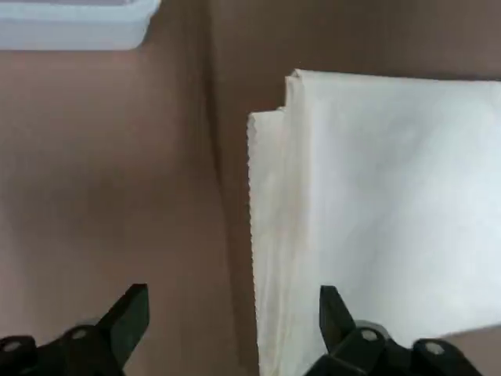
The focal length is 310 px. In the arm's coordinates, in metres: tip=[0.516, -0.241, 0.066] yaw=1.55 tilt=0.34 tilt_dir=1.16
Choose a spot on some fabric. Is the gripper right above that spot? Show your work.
Fabric: at (374, 171)
Where the gripper would land: (212, 240)
Gap right in the picture ≈ 0.125 m
Gap up in the picture ≈ 0.045 m
Picture right, in the arm's axes = (cos(yaw), sin(yaw)) = (cos(1.55), sin(1.55)) = (0.021, 1.000)
Picture up, in the arm's axes = (-sin(yaw), cos(yaw)) = (-1.000, 0.021)
Move = gap right × picture right + gap up × picture up = 0.125 × (0.021, 1.000) + 0.045 × (-1.000, 0.021) = (-0.042, 0.126) m
Target = tip + move = (0.516, -0.241) + (-0.042, 0.126) = (0.474, -0.115) m
Length of the move = √((-0.042)² + 0.126²) = 0.133 m
Lined up (within 0.02 m)? 0.133 ≥ 0.02, so no
